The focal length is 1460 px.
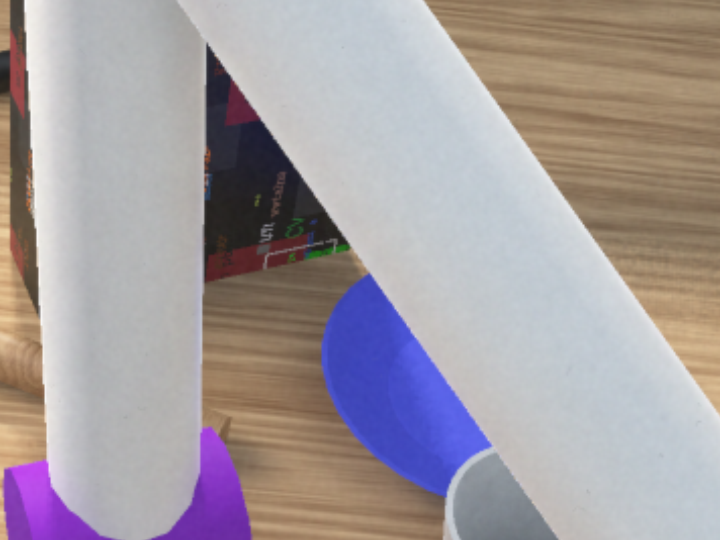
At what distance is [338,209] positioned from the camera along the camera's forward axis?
0.38 m

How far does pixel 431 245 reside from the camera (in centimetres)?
36.7

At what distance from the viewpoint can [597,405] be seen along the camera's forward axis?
367 millimetres

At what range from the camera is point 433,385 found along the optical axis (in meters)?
0.76
